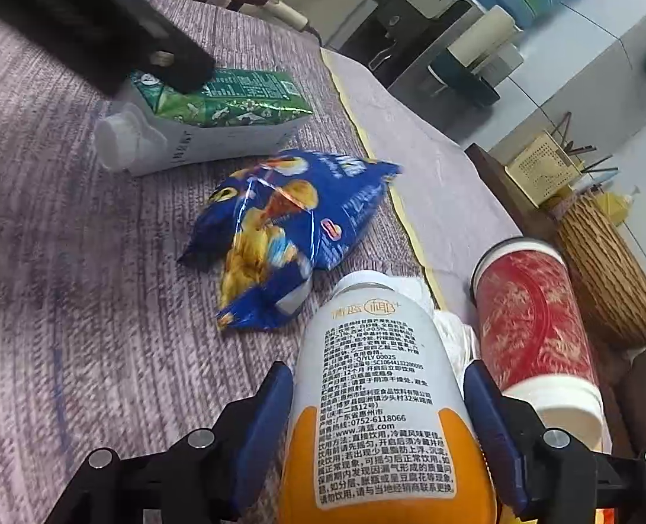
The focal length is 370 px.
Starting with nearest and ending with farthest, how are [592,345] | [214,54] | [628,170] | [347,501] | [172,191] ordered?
1. [347,501]
2. [172,191]
3. [214,54]
4. [592,345]
5. [628,170]

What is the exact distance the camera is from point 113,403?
11.8 centimetres

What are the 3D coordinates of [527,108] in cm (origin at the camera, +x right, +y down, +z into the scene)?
(49.5, -39.4, 74.7)

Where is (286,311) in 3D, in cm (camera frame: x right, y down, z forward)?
(-1.8, 2.4, 17.8)

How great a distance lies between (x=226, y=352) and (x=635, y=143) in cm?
125.9

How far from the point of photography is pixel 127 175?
0.181 m

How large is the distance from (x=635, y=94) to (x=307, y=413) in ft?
3.775

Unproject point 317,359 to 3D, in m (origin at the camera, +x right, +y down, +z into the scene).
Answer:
(-0.002, 0.029, 0.107)

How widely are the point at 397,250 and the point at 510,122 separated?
735 mm

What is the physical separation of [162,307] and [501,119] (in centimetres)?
92.7

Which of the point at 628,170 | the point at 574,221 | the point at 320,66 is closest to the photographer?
the point at 320,66

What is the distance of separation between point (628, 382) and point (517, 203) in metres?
0.439

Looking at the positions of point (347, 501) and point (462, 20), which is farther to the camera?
point (462, 20)

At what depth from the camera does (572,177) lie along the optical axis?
73.7cm

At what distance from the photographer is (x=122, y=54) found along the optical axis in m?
0.080

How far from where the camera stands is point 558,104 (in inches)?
27.86

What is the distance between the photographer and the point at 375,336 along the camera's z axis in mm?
105

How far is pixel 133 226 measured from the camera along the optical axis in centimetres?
16.7

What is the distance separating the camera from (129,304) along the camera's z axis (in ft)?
0.477

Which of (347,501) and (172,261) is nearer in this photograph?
(347,501)

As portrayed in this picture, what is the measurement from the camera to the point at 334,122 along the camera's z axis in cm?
36.0

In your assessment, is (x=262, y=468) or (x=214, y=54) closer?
(x=262, y=468)

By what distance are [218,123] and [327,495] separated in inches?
7.09
